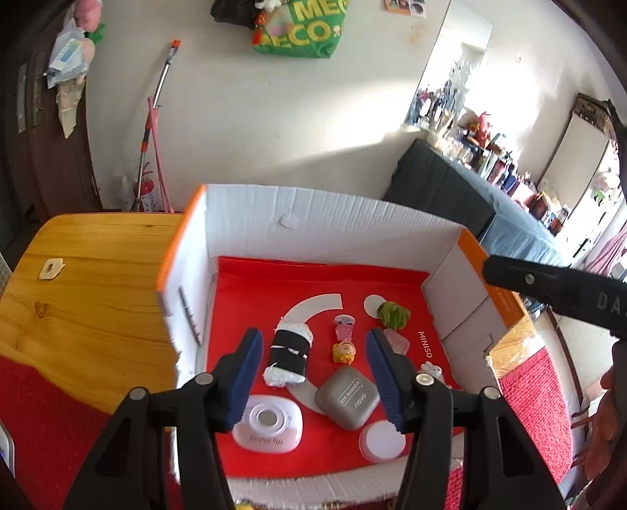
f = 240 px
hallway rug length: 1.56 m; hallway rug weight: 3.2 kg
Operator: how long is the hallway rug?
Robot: the hallway rug is 1.56 m long.
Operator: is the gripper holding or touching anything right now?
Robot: it doesn't seem to be holding anything, as the fingers are open with nothing gripped between them.
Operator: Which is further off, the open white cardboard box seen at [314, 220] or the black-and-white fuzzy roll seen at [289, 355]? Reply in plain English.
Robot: Measured from the camera, the farther of the open white cardboard box seen at [314, 220] and the black-and-white fuzzy roll seen at [289, 355] is the open white cardboard box.
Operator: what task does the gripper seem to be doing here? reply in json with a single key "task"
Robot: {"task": "picking up or placing small items in an open box"}
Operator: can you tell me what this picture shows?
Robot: a two-fingered gripper with blue tips reaches toward an open white box with a red inside and several small items in it, on a wooden table in a room.
